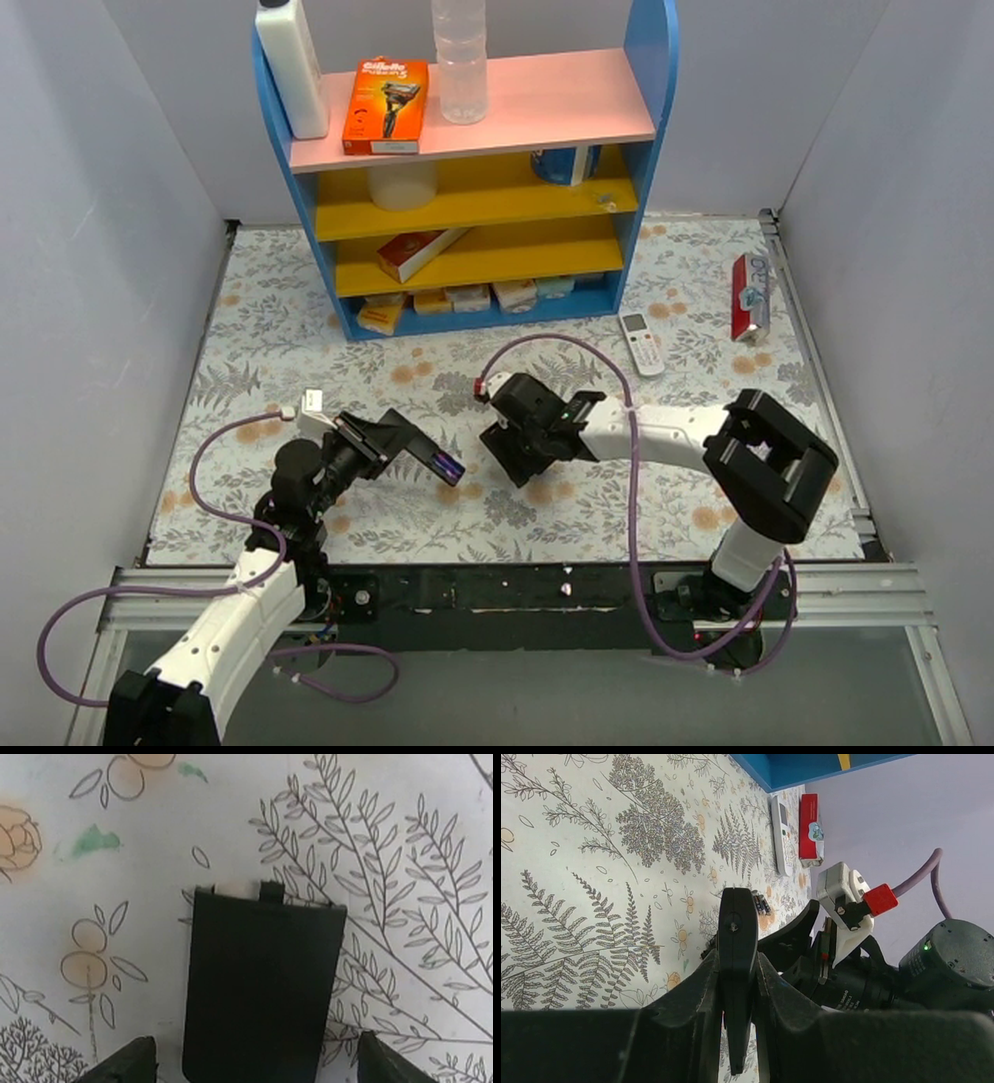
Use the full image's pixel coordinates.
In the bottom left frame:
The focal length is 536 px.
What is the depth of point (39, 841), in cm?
13.2
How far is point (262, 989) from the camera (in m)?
0.140
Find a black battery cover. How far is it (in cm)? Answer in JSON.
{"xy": [257, 988], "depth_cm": 14.0}
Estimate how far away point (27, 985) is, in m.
0.148
